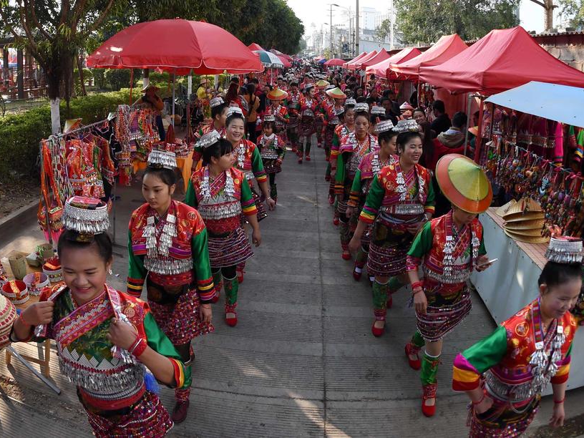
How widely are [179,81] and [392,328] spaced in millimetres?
21779

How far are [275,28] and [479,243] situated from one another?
1628 inches

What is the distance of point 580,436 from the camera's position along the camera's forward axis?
3596mm

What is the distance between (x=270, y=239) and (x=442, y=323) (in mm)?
3990

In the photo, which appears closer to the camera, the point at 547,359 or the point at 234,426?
the point at 547,359

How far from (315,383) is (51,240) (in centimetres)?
282

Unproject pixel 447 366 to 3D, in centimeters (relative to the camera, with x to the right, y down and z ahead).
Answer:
(134, 127, 435)

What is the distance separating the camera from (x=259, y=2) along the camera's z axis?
85.4 ft

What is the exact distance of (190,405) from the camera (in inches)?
149

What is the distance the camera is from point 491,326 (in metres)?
4.98

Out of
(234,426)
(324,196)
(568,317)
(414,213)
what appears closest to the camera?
(568,317)

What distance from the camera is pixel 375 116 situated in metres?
7.74

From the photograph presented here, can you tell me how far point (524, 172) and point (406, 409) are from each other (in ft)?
7.66

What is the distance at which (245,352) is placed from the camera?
14.7ft

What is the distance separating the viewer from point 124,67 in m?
6.34

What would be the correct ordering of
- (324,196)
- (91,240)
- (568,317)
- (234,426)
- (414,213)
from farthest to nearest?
(324,196) → (414,213) → (234,426) → (568,317) → (91,240)

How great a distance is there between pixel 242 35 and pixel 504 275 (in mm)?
24664

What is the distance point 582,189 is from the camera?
3.58 metres

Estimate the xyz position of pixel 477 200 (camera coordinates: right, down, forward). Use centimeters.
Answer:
(116, -12, 317)

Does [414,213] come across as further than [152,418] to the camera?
Yes

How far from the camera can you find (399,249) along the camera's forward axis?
4.59 meters

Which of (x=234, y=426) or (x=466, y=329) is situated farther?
(x=466, y=329)

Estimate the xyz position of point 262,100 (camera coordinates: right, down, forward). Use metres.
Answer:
(-0.75, -3.01, 12.92)
